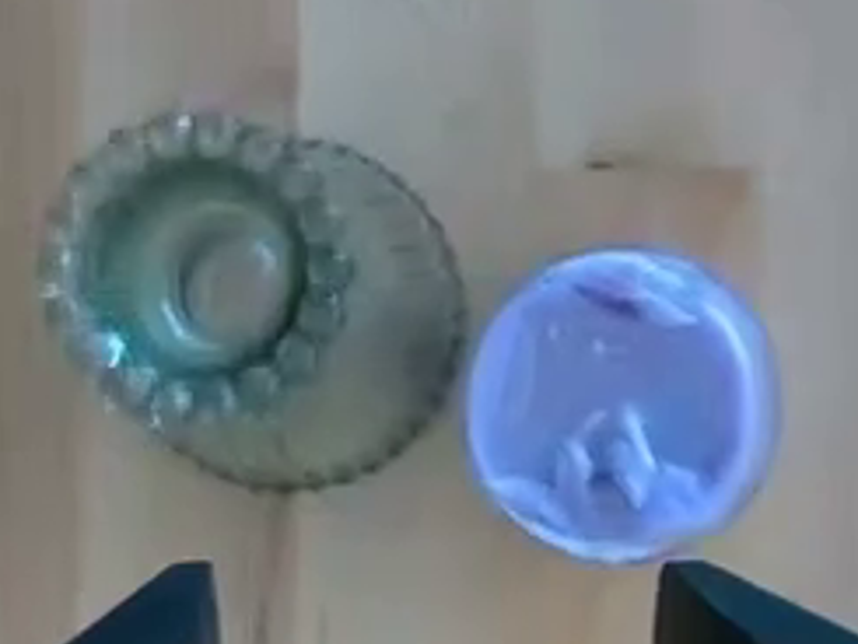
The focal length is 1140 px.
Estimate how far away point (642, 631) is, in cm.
22.7
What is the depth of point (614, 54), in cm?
22.3
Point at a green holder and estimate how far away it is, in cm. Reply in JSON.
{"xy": [250, 292], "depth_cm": 13.7}
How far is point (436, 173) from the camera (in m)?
0.227
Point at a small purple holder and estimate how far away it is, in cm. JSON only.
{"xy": [614, 404], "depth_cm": 19.0}
